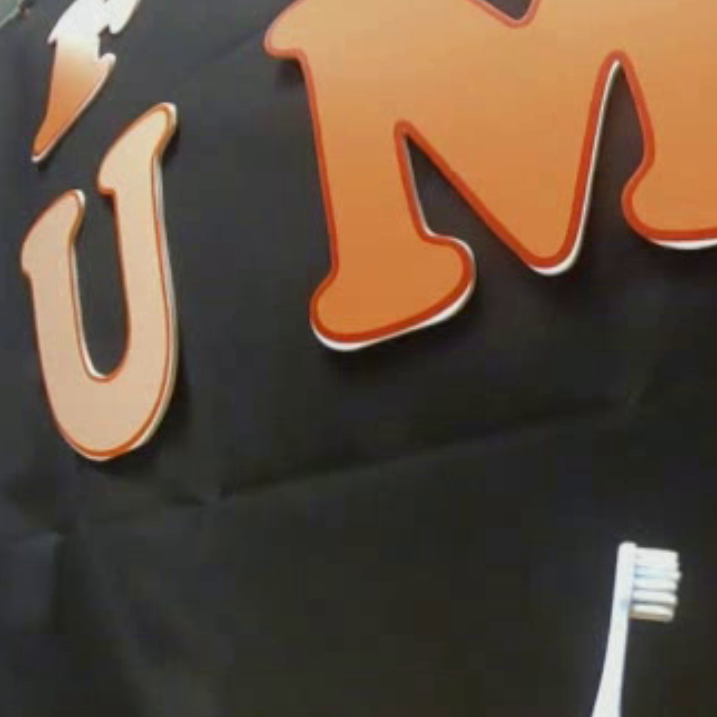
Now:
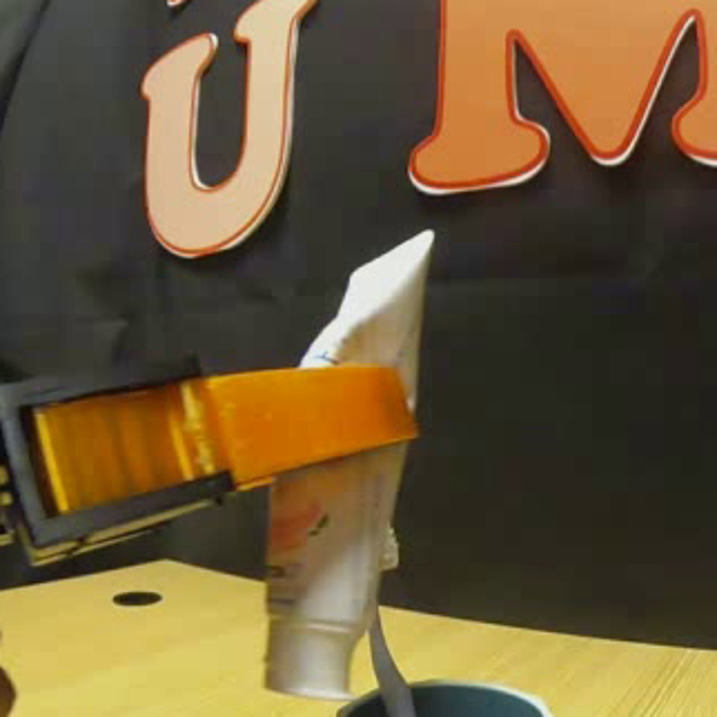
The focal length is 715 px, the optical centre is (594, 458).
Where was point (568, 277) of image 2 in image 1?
[540, 422]
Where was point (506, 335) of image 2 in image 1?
[480, 506]
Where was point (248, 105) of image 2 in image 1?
[125, 270]
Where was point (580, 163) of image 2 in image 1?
[517, 278]
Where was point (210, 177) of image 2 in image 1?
[103, 361]
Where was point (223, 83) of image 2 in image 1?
[97, 247]
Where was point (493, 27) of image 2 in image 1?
[376, 123]
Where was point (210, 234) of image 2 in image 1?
[116, 431]
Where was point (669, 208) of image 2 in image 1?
[641, 314]
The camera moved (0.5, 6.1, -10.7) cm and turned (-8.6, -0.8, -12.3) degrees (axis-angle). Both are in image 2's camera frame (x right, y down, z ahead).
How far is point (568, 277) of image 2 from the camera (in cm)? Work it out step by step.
Same point in image 1: (540, 422)
Lens distortion: too large to triangulate
Depth ≈ 50.4 cm
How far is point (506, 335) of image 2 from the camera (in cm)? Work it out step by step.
Same point in image 1: (480, 506)
Lens distortion: too large to triangulate
Depth ≈ 53.2 cm
